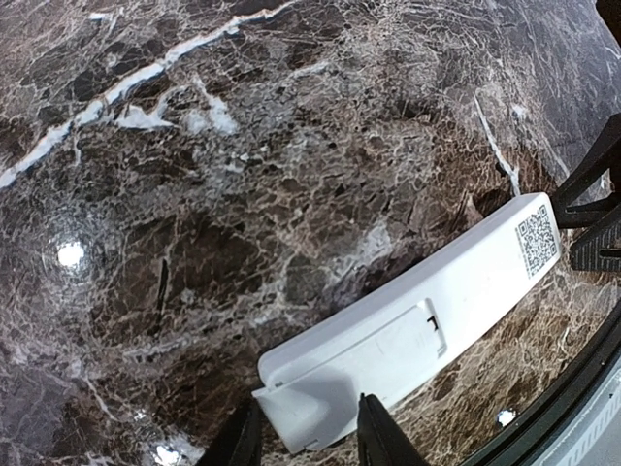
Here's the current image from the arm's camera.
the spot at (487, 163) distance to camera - 14.4 cm
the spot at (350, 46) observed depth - 12.7 cm
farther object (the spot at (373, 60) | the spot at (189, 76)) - The spot at (373, 60)
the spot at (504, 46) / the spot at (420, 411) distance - 20.9 cm
